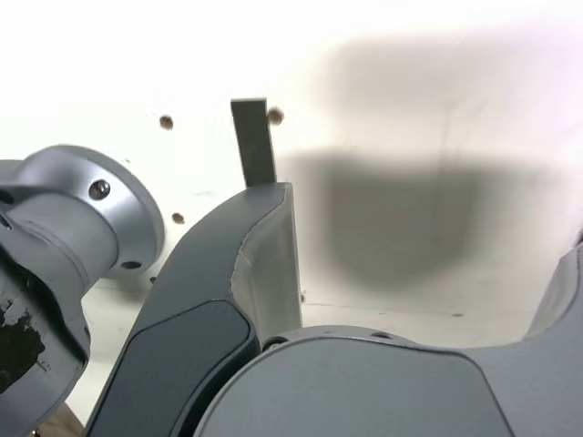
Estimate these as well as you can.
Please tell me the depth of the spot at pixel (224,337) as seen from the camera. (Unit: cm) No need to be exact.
That's 7 cm.
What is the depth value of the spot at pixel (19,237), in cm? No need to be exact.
The camera is 18 cm from the spot at pixel (19,237).
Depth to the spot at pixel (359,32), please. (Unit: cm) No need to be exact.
Estimated at 16 cm.
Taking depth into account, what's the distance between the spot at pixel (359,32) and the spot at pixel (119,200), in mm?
That's roughly 172 mm.
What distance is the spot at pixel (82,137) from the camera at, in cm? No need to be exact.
22 cm from the camera.
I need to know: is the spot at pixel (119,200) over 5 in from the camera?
Yes.
